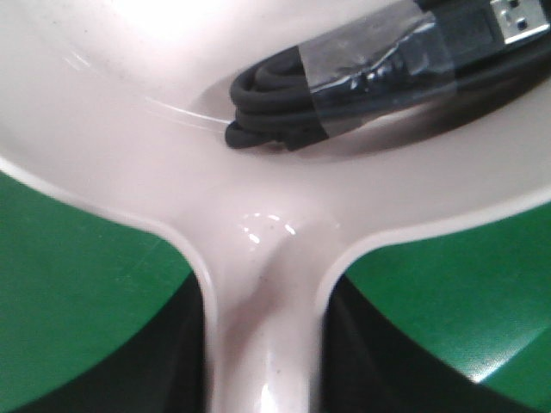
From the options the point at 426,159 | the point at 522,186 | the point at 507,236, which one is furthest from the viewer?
the point at 507,236

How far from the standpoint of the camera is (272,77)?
12.6 cm

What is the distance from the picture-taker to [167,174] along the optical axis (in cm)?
13.0

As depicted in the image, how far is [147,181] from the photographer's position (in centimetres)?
12.4

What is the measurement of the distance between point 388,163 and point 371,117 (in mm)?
16

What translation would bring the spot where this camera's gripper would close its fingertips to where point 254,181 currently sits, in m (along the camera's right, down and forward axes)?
(-0.003, -0.032, 0.010)

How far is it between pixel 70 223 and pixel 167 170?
110mm

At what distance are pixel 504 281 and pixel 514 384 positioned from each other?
6.4cm

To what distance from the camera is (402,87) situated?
111 millimetres

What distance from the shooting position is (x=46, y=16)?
0.15m

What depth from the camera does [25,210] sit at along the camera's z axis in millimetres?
214

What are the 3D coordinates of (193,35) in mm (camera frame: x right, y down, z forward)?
(-25, -53, 150)

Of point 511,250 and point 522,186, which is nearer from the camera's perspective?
point 522,186

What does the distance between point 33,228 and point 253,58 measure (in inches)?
5.89

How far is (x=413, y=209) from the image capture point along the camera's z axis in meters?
0.10

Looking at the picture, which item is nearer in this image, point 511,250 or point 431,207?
point 431,207

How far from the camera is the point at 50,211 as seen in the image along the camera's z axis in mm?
212

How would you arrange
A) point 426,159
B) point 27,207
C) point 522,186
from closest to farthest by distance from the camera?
point 522,186 < point 426,159 < point 27,207

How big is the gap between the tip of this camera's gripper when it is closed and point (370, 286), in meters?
0.10

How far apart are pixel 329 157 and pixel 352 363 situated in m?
0.07

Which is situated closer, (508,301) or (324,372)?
(324,372)

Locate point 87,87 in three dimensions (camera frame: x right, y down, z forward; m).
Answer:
(-0.060, -0.034, 0.145)

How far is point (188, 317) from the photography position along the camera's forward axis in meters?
0.08

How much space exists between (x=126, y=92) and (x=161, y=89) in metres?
0.01

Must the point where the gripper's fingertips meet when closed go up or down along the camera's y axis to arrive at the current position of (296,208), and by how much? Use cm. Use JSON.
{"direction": "up", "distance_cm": 2.4}

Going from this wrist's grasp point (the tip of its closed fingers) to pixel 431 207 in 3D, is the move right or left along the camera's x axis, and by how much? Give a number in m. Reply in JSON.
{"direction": "right", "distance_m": 0.039}

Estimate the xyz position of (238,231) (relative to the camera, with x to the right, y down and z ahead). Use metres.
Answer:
(-0.007, 0.012, 0.113)
